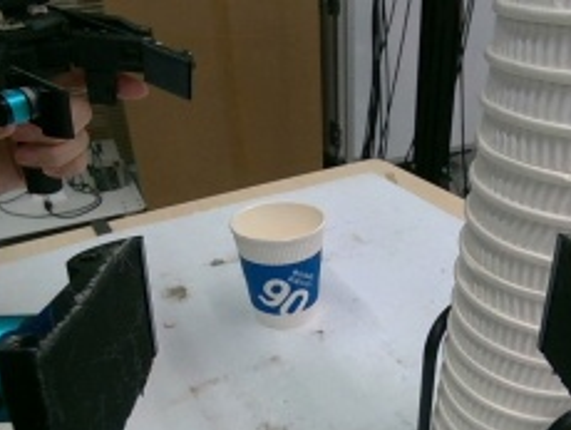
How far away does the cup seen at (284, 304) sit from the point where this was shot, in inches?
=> 17.9
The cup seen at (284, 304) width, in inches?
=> 2.5
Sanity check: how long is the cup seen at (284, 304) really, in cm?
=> 10.8
